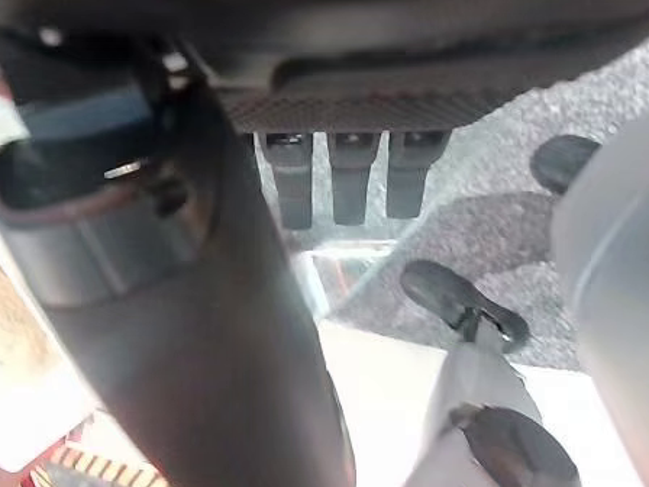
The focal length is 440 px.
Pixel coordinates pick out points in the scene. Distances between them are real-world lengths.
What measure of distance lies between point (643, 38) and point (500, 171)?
0.569 m

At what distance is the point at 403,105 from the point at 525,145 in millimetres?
568

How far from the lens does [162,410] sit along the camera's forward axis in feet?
0.243

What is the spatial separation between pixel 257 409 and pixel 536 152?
0.594m

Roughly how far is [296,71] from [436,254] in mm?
626

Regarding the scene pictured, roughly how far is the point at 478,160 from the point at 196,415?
59.0 cm

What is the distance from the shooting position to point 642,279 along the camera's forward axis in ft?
0.589

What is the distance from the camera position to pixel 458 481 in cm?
28.6

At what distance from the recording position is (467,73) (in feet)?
0.222

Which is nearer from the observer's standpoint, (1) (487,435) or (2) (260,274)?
(2) (260,274)

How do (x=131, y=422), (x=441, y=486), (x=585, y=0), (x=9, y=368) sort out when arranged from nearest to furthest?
(x=585, y=0) < (x=131, y=422) < (x=441, y=486) < (x=9, y=368)

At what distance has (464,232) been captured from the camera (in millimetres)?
641

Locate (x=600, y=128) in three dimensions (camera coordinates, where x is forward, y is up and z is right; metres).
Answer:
(0.556, 0.143, 0.341)

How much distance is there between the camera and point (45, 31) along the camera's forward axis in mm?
55

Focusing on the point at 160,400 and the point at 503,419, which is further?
the point at 503,419

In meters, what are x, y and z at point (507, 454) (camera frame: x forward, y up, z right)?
(0.308, -0.148, 0.128)

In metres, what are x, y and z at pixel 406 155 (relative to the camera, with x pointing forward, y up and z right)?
(0.120, 0.024, 0.022)

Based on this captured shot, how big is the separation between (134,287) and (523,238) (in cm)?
63.1

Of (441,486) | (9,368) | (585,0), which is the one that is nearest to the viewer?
(585,0)

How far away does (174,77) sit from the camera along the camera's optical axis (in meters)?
0.062

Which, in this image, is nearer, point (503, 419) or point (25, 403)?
point (503, 419)

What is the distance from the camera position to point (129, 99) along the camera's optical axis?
0.058 metres

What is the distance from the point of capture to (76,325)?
63 millimetres
